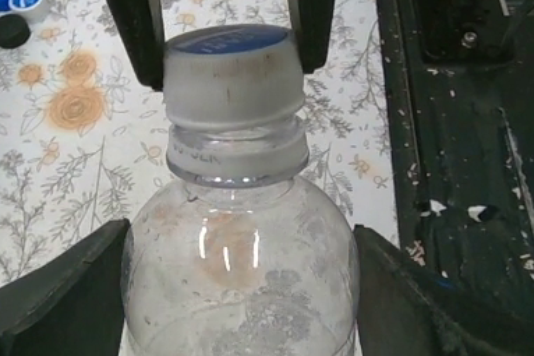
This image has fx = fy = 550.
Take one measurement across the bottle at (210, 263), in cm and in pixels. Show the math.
Actual size ~ 5.5 cm
Endpoints: (124, 263), (356, 263)
Size in pixels = 356 - 124 = 232 px
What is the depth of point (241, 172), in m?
0.113
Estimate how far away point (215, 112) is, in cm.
10.8
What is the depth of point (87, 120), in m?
0.411
